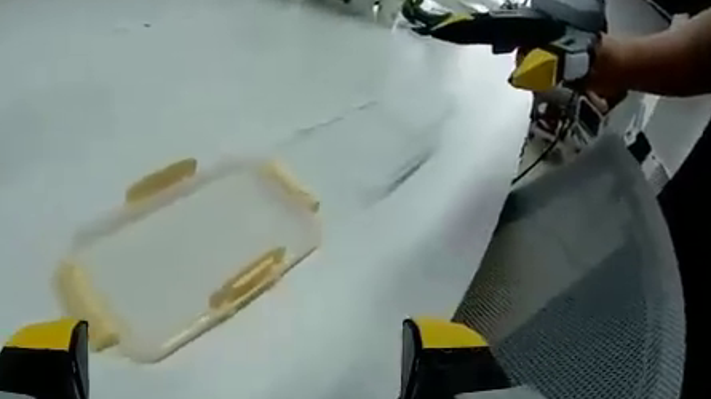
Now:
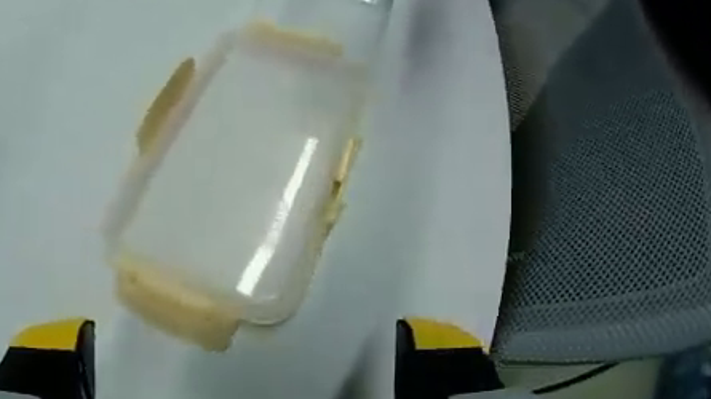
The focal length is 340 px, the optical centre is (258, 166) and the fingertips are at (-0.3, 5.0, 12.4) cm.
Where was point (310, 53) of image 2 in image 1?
[293, 200]
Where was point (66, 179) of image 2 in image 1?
[72, 192]
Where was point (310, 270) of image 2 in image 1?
[185, 339]
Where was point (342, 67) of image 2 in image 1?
[310, 220]
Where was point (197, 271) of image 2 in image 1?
[109, 292]
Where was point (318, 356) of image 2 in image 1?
out of view
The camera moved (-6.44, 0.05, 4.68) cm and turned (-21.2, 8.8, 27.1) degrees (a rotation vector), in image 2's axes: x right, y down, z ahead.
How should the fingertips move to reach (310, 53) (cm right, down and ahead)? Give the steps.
In image 1: (293, 200)
Lens distortion: small
With the camera's turn undone = (293, 200) rotated by (21.2, -8.8, -27.1) degrees = (224, 68)
Shift in x = 224 - 310 = -86 px
Pixels from centre = 224 - 258 = -34 px
Depth = (focal length * move right - pixels from centre * move ahead) / shift = (340 * (-6.44) - (-34) * 4.68) / (-86) = (-2189.6 - (-159.12)) / (-86) = -2030.48 / (-86) = 23.6 cm
Right of the camera ≈ 3.8 cm
Down from the camera ≈ -8.2 cm
From the fingertips = (right, down, depth) - fingertips = (3.8, -8.2, 23.6) - (-0.3, 5.0, 12.4) = (4.1, -13.2, 11.2) cm
Would closing now pinch that exact spot? no
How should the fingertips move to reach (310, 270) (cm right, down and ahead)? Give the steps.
In image 1: (185, 339)
Lens distortion: large, but it has little effect on this depth
With the camera's turn undone = (185, 339) rotated by (21.2, -8.8, -27.1) degrees = (195, 231)
Shift in x = 195 - 310 = -115 px
Pixels from centre = 195 - 258 = -63 px
Depth = (focal length * move right - pixels from centre * move ahead) / shift = (340 * (-6.44) - (-63) * 4.68) / (-115) = (-2189.6 - (-294.84)) / (-115) = -1894.76 / (-115) = 16.5 cm
Right of the camera ≈ 2.6 cm
Down from the camera ≈ 5.3 cm
From the fingertips = (right, down, depth) - fingertips = (2.6, 5.3, 16.5) - (-0.3, 5.0, 12.4) = (2.9, 0.3, 4.1) cm
Would closing now pinch that exact spot? no
